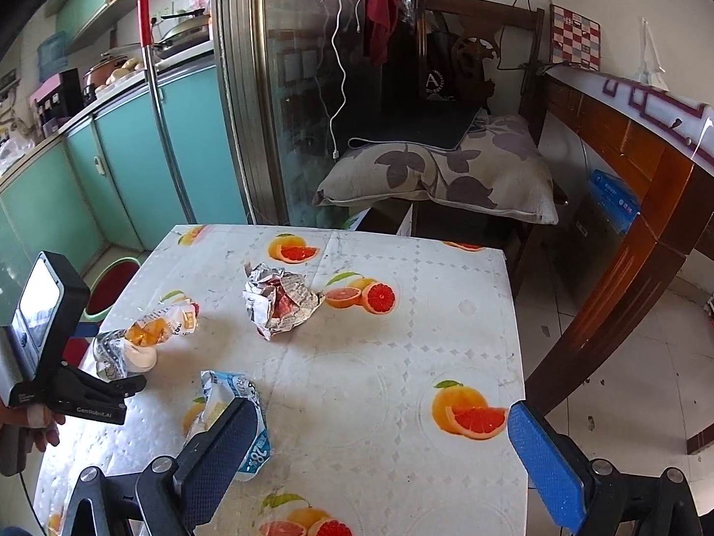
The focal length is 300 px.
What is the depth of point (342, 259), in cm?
37.5
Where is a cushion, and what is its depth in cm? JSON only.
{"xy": [496, 173], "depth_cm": 51.8}
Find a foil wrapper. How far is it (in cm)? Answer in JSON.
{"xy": [280, 302], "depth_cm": 27.0}
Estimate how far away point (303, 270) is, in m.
0.36
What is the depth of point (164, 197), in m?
0.80
